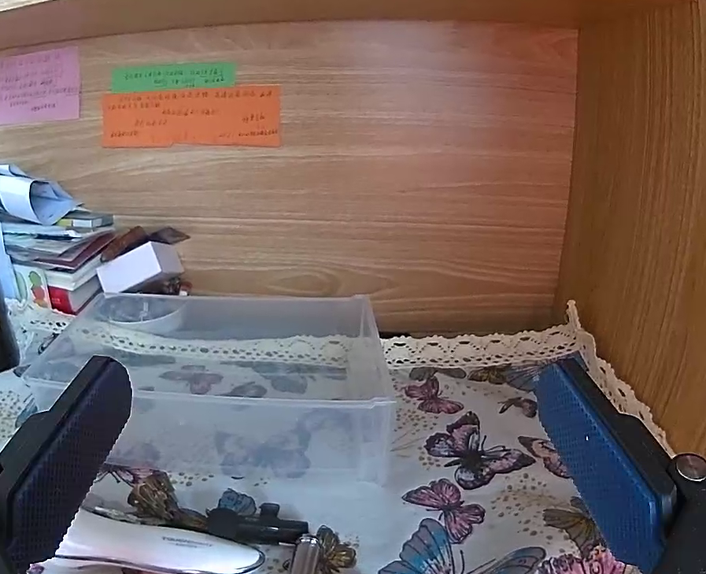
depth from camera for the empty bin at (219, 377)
~43.7 centimeters
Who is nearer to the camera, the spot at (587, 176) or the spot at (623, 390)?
the spot at (623, 390)
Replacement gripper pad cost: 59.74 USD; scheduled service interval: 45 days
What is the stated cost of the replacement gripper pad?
The stated cost of the replacement gripper pad is 59.74 USD.
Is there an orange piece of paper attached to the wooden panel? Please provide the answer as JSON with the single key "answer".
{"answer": "yes"}
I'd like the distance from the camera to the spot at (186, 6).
~31.7 centimeters
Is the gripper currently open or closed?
The gripper is open.
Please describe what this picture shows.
The picture shows two gripper fingers in front of a clear plastic container on a butterfly-patterned cloth with lace trim, with stacked books and papers to the left and handwritten paper notes on a wooden panel behind.
